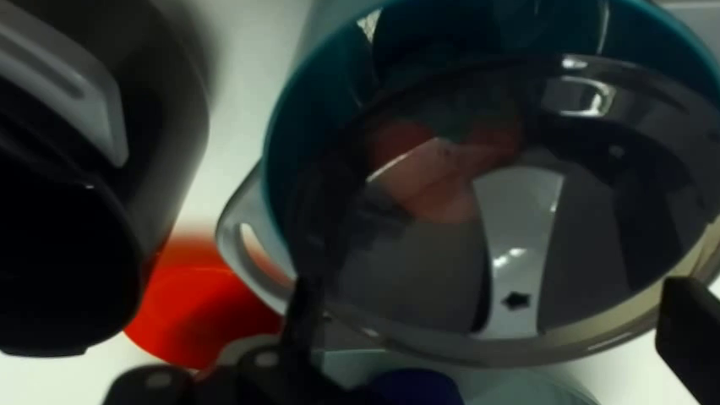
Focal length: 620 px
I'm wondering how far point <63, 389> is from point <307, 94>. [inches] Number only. 12.8
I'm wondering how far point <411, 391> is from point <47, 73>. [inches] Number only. 8.9
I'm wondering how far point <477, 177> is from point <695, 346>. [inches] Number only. 2.5
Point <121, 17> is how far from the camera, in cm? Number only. 17.9
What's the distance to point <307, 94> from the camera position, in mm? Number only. 142
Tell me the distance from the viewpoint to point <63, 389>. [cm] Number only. 38.1
